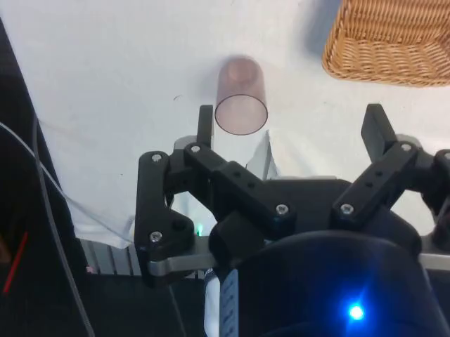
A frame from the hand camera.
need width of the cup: 6.2 cm
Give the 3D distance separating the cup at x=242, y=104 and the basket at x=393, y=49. 21.2 cm
